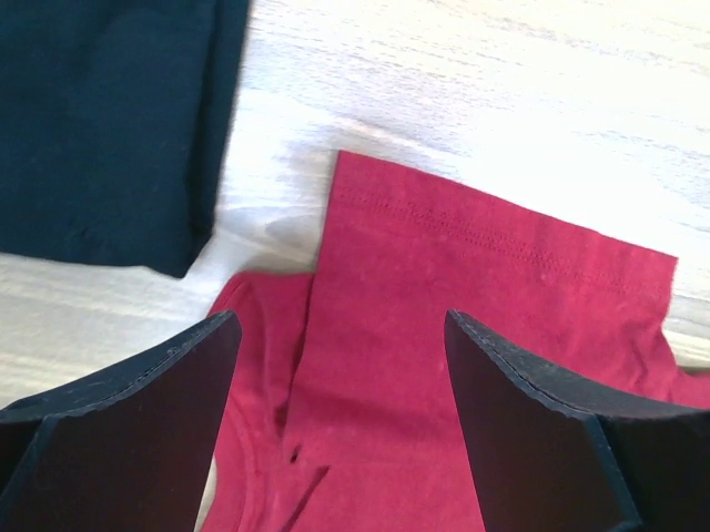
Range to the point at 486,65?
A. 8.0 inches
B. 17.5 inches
A. 8.0 inches
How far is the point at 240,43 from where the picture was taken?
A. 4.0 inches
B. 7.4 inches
B. 7.4 inches
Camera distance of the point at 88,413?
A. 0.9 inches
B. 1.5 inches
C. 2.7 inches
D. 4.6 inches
C. 2.7 inches
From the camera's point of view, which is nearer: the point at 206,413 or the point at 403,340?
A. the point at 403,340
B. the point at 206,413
B. the point at 206,413
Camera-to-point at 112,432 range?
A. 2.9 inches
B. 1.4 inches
A. 2.9 inches
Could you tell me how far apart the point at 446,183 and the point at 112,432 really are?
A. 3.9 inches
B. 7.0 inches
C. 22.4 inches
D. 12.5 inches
B. 7.0 inches
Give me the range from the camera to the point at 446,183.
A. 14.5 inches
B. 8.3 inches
B. 8.3 inches
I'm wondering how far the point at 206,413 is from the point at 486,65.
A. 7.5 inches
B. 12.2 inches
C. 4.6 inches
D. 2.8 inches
A. 7.5 inches
